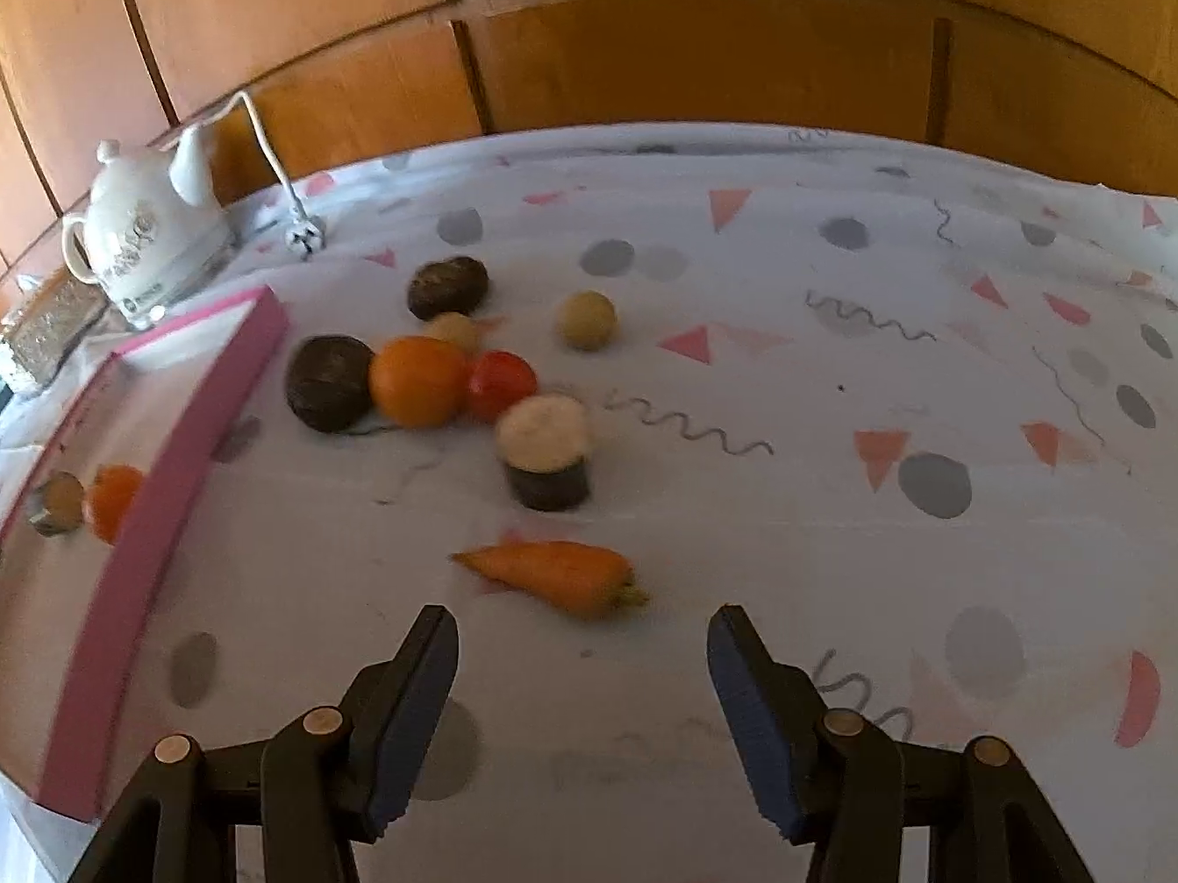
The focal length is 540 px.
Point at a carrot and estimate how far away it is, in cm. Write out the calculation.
Pixel: (554, 573)
Edges: (541, 602), (562, 540)
Apparent size = sqrt((562 - 541)^2 + (602 - 540)^2) = 65 px
Actual size ≈ 1.9 cm
Distance = focal length * actual size / apparent size = 540 * 1.9 / 65 = 15.8 cm
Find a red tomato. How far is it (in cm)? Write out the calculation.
Pixel: (503, 383)
Edges: (471, 398), (526, 361)
Apparent size = sqrt((526 - 471)^2 + (398 - 361)^2) = 66 px
Actual size ≈ 2.5 cm
Distance = focal length * actual size / apparent size = 540 * 2.5 / 66 = 20.5 cm
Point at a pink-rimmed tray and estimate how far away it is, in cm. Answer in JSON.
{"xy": [180, 464], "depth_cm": 19.6}
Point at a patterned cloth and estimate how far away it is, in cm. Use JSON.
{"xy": [944, 402], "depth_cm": 18.5}
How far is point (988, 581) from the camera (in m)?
0.135
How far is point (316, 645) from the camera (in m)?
0.156
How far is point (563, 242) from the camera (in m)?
0.294
